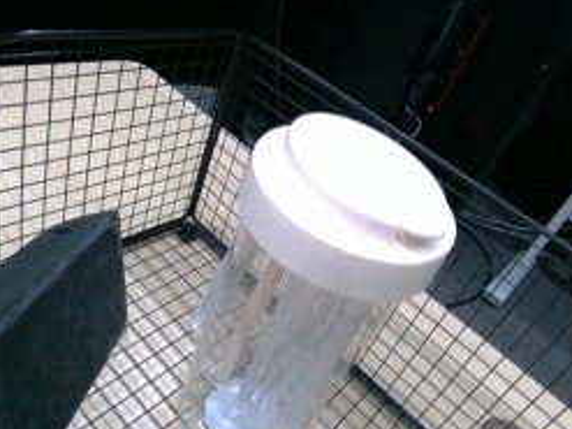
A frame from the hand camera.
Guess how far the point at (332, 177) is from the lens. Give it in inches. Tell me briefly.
Depth: 6.8 in.
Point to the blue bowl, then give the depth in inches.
I don't see the blue bowl anywhere in the frame.
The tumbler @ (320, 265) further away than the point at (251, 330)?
No.
